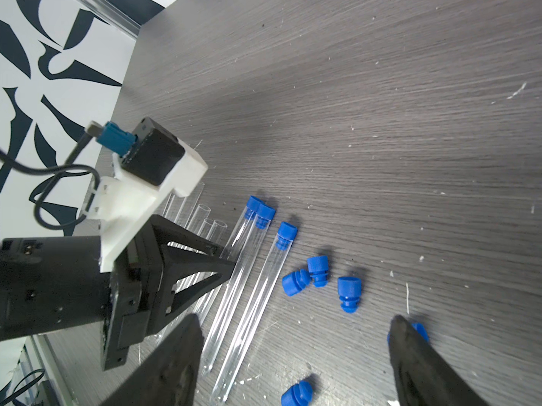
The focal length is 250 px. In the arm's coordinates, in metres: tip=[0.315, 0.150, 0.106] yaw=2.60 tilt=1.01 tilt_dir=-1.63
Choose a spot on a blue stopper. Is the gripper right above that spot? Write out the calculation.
Blue stopper: pixel (349, 284)
Where the gripper would land: (391, 311)
Gap right in the image: about -0.022 m
Gap up in the image: about 0.015 m
Image right, in the arm's axes = (cos(yaw), sin(yaw)) = (cos(2.60), sin(2.60)) = (-0.857, 0.516)
Image up, in the arm's axes = (-sin(yaw), cos(yaw)) = (-0.516, -0.857)
Move = gap right * image right + gap up * image up = -0.022 * (-0.857, 0.516) + 0.015 * (-0.516, -0.857) = (0.011, -0.024) m
Target = tip + move = (0.315, 0.150) + (0.011, -0.024) = (0.326, 0.126) m
Length of the move = sqrt(0.011^2 + (-0.024)^2) = 0.026 m
Lined up (within 0.02 m)? 0.026 >= 0.02, so no
